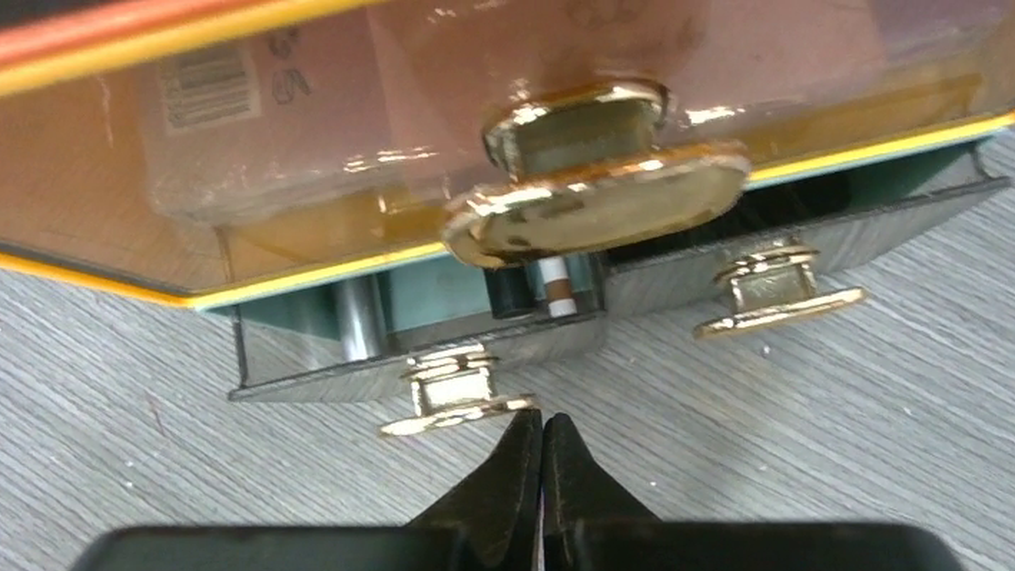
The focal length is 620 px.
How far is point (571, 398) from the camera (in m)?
0.190
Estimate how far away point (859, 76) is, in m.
0.089
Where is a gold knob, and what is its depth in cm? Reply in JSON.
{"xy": [447, 375], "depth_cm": 14.2}
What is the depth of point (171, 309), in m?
0.203
